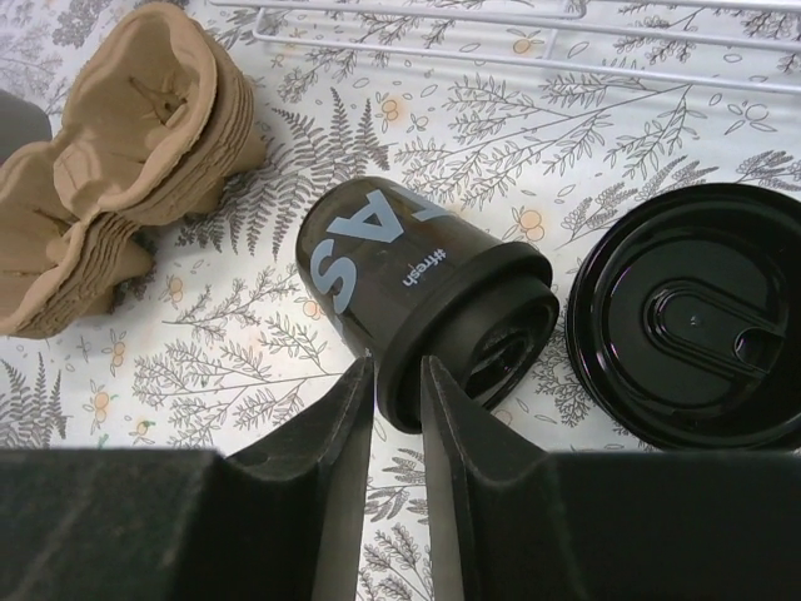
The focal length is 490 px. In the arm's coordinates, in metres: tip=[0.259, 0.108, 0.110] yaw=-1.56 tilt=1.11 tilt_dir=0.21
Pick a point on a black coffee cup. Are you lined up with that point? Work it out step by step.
Black coffee cup: at (409, 282)
Spot straight below the gripper: (405, 370)
Offset right in the picture ≈ 0.000 m
Offset up in the picture ≈ 0.030 m
Picture right, in the arm's axes = (cos(yaw), sin(yaw)) = (cos(-1.56), sin(-1.56)) = (0.011, -1.000)
Picture up, in the arm's axes = (-sin(yaw), cos(yaw)) = (1.000, 0.011)
Move = offset right × picture right + offset up × picture up = 0.000 × (0.011, -1.000) + 0.030 × (1.000, 0.011) = (0.030, 0.000) m
New position = tip + move = (0.259, 0.108) + (0.030, 0.000) = (0.289, 0.108) m
Distance to move = √(0.030² + 0.000²) = 0.030 m
Lined up (within 0.02 m)? 0.030 ≥ 0.02, so no
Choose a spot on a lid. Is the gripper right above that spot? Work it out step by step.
Lid: at (685, 306)
Spot straight below the gripper: (405, 370)
Offset right in the picture ≈ 0.087 m
Offset up in the picture ≈ 0.024 m
Picture right, in the arm's axes = (cos(yaw), sin(yaw)) = (cos(-1.56), sin(-1.56)) = (0.011, -1.000)
Picture up, in the arm's axes = (-sin(yaw), cos(yaw)) = (1.000, 0.011)
Move = offset right × picture right + offset up × picture up = 0.087 × (0.011, -1.000) + 0.024 × (1.000, 0.011) = (0.025, -0.087) m
New position = tip + move = (0.259, 0.108) + (0.025, -0.087) = (0.284, 0.021) m
Distance to move = √(0.025² + (-0.087)²) = 0.091 m
Lined up (within 0.02 m)? 0.091 ≥ 0.02, so no
